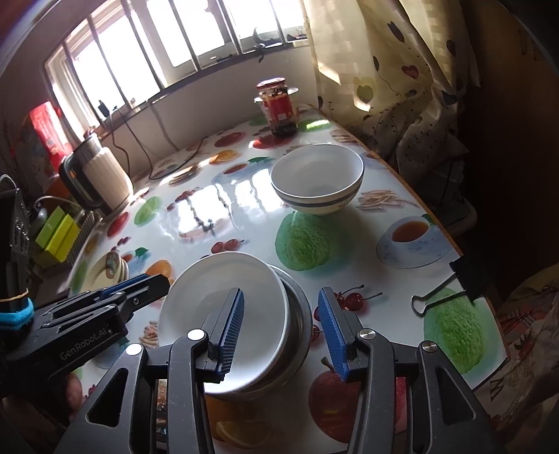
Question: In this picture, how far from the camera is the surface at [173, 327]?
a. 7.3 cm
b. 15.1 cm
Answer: b

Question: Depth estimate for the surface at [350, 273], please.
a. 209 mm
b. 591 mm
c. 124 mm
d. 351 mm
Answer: a

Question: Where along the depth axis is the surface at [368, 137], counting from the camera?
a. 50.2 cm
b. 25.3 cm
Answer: a

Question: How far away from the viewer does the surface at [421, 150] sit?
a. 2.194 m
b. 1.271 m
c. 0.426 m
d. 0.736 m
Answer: c

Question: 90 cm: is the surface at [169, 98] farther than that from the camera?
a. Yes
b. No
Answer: b

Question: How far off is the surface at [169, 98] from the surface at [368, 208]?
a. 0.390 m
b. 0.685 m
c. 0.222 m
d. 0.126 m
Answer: b

